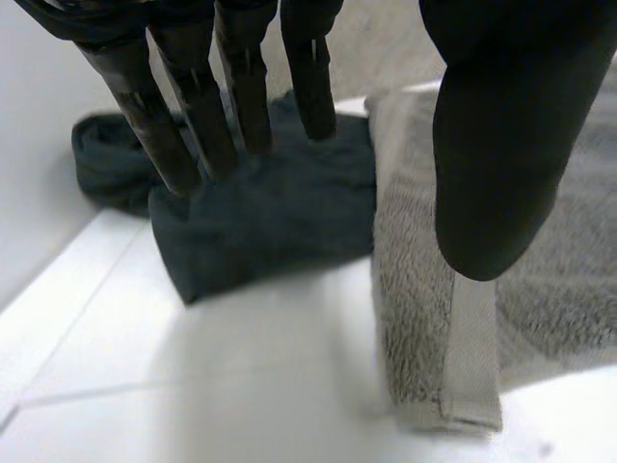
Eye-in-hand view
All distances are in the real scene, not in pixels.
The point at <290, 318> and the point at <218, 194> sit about 0.13 metres from each other.
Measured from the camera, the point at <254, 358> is 0.18 metres away.
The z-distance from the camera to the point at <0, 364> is 0.23 metres.
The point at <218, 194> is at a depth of 0.29 metres.
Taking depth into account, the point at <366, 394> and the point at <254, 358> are 0.06 metres apart.
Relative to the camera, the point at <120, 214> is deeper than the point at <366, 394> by 0.22 metres.
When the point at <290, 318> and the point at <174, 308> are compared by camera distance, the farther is the point at <174, 308>.
